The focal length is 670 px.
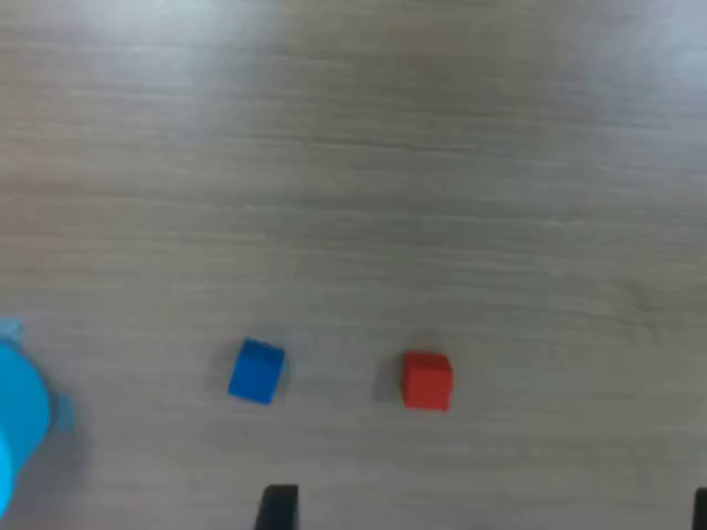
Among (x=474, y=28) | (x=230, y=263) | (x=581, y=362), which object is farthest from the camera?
(x=581, y=362)

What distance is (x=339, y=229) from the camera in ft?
1.277

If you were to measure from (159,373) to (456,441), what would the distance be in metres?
0.187

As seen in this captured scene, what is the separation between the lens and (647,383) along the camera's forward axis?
1.383 ft

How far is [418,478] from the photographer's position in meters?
0.429

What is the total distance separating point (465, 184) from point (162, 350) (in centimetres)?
20.2

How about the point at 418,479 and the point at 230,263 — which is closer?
the point at 230,263

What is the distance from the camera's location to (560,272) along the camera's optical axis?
1.319ft

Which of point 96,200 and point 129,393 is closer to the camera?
point 96,200

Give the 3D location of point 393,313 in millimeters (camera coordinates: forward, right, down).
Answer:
(403, 25, 27)

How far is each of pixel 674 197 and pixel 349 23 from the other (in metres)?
0.210

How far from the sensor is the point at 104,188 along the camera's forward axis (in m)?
0.378

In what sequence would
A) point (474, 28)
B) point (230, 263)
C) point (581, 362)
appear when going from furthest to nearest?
1. point (581, 362)
2. point (230, 263)
3. point (474, 28)

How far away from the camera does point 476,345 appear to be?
16.16 inches

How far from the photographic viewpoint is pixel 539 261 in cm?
40.0

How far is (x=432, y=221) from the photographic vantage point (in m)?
0.391

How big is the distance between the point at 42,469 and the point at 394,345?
22.7cm

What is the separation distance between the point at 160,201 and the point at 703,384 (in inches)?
13.62

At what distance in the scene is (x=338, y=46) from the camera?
0.366 meters

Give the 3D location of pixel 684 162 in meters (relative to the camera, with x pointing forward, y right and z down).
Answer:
(0.390, 0.190, -0.060)

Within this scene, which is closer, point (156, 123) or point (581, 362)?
point (156, 123)

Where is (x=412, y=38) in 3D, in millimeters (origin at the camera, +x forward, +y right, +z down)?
(367, 32, -124)

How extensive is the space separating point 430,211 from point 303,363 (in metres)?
0.119
